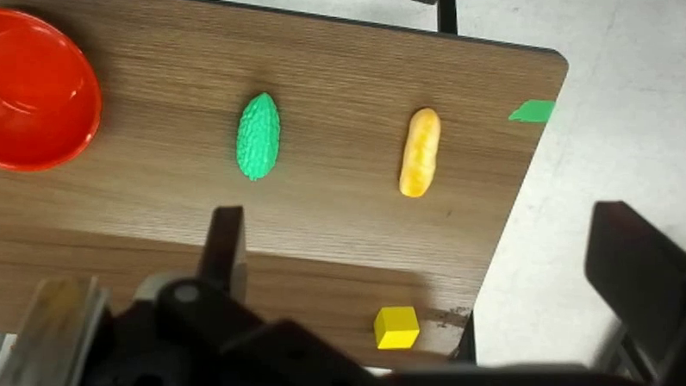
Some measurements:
### What is the distance between the camera and the yellow block (centimetres)? Leave out the unit.
79.6

